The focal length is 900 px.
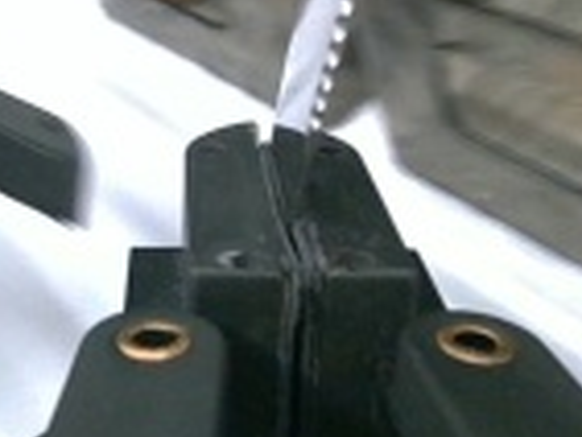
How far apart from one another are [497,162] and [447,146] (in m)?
0.016

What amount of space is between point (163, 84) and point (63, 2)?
98 mm

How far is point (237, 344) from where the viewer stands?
0.081 metres

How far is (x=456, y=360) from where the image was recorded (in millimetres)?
73

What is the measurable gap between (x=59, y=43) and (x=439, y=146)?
202 millimetres

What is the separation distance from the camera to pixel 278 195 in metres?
0.096

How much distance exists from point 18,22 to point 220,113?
5.68 inches

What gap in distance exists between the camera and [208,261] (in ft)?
0.270

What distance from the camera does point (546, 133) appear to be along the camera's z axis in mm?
217

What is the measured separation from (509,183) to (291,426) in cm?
17.2

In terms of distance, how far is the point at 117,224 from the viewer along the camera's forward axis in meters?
0.301

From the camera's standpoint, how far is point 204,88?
13.31 inches

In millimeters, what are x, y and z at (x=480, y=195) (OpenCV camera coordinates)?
(51, -7, 258)

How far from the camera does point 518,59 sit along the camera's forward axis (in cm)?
20.6

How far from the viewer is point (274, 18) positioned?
0.901 feet

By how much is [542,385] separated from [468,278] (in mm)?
184

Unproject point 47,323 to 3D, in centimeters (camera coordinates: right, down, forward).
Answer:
(-7.7, 3.3, 27.8)

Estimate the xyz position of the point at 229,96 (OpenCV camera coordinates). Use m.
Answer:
(-0.024, -0.045, 0.330)
